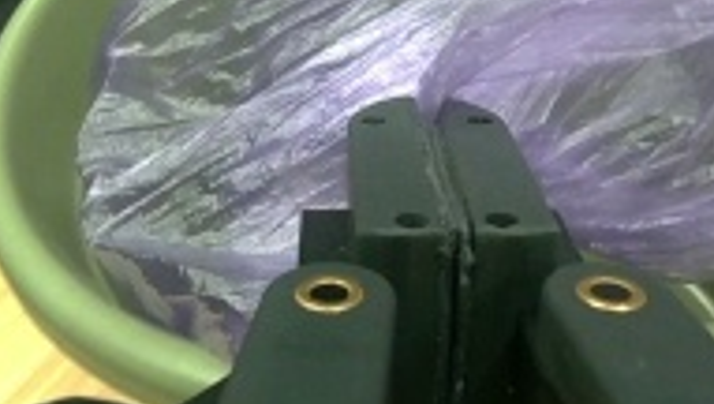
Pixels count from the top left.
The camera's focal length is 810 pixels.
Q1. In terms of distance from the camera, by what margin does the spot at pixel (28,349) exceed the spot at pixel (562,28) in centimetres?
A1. 26.5

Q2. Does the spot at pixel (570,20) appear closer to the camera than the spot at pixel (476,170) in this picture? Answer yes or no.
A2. no

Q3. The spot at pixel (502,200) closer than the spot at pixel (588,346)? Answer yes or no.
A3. no

